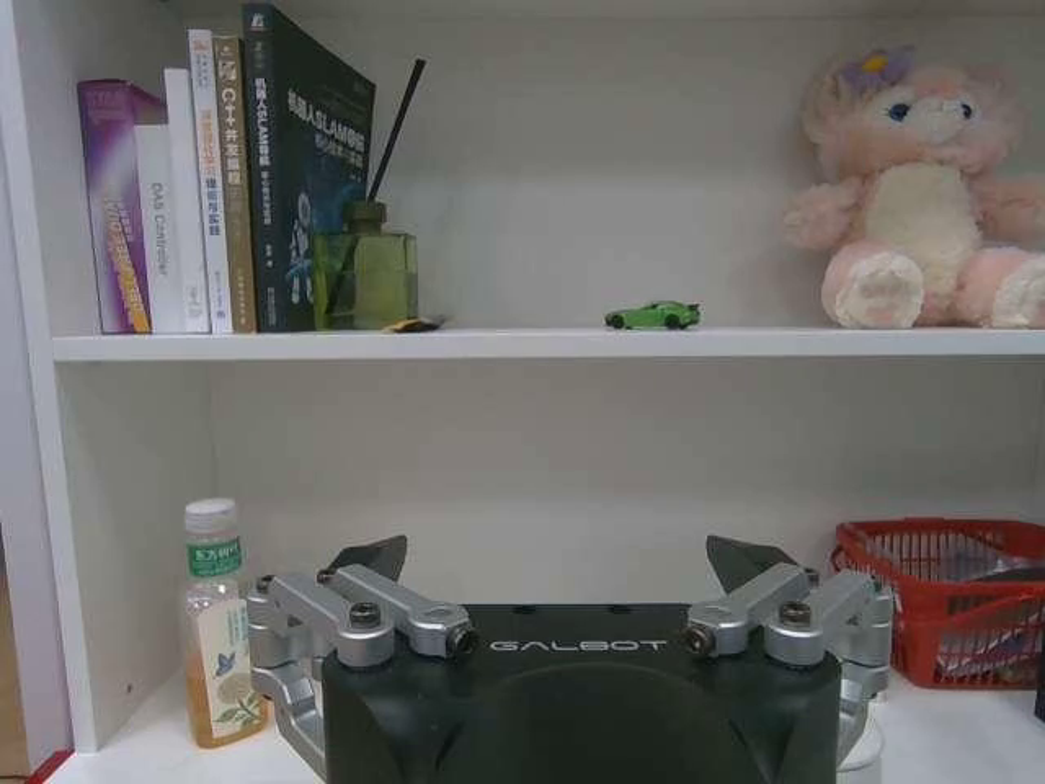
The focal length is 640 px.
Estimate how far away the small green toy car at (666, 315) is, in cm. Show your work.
Real size: about 7.9 cm
Opposite edges: (606, 315), (699, 315)
Apparent size = 699 - 606 = 93 px
Depth = focal length * real size / apparent size = 640 * 7.9 / 93 = 54.4 cm
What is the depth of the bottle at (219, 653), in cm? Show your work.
Real size: about 20.5 cm
Opposite edges: (199, 500), (231, 739)
Apparent size = sqrt((231 - 199)^2 + (739 - 500)^2) = 241 px
Depth = focal length * real size / apparent size = 640 * 20.5 / 241 = 54.4 cm
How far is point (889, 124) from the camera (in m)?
0.595
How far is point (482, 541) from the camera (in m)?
0.753
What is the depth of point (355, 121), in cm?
65.0
